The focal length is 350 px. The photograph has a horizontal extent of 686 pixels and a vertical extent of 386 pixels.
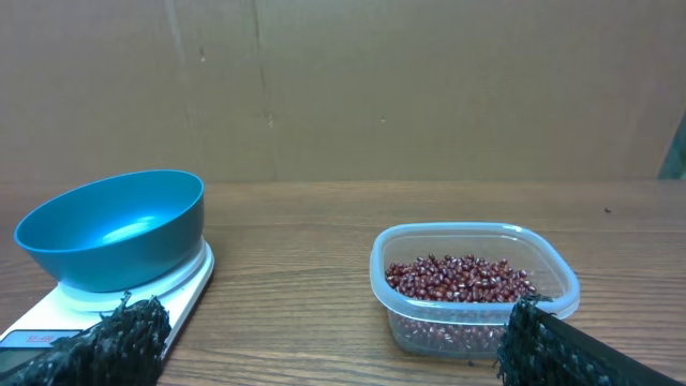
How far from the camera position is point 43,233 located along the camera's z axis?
34.3 centimetres

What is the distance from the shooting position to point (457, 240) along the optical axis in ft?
1.123

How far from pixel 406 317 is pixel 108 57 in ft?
2.061

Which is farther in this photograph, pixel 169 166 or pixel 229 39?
pixel 169 166

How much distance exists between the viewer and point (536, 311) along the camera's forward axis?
8.4cm

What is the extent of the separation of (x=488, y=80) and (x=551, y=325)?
534 mm

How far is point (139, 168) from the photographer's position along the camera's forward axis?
2.174 feet

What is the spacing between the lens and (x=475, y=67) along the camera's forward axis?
529 millimetres

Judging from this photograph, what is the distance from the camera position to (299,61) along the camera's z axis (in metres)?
0.551

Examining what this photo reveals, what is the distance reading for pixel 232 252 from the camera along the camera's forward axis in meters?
0.445

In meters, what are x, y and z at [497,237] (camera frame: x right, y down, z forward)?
(0.153, 0.045, 0.335)

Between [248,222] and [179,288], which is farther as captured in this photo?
[248,222]

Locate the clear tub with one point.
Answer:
(461,227)

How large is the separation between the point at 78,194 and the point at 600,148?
747 millimetres

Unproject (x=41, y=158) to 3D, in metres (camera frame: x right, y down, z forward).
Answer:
(-0.585, -0.065, 0.674)

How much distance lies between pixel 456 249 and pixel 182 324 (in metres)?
0.279

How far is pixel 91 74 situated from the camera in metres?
0.592

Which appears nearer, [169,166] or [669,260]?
[669,260]
